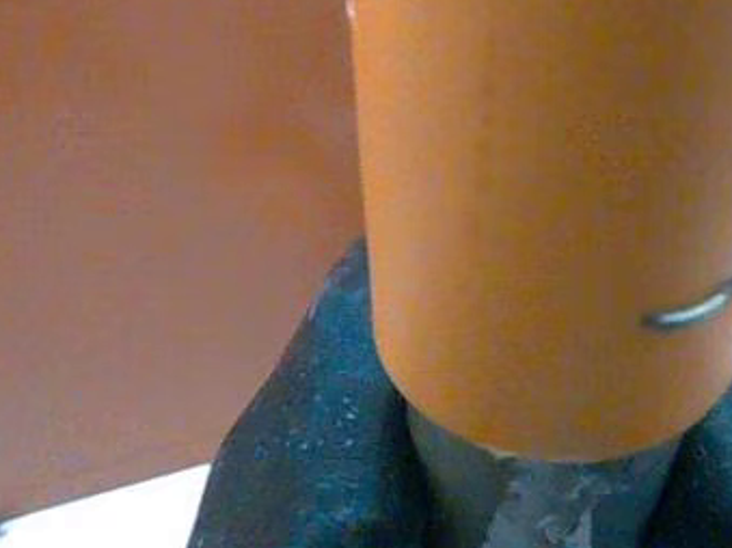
Checking the point at (145, 439) against the point at (584, 50), the one with less depth is the point at (584, 50).
The point at (201, 538) lies at roughly 63mm from the camera.
In this image, the depth of the point at (376, 443) is roughly 65mm.
The camera sees the point at (96, 542) at a depth of 995mm.
As the crow flies, the point at (376, 443) to the point at (201, 538) is 14mm.
The z-distance from the camera to the point at (292, 415) is 67mm.
The point at (545, 480) and the point at (292, 415) sit about 19mm from each other.
The range from the camera to the point at (545, 480) is 63mm.
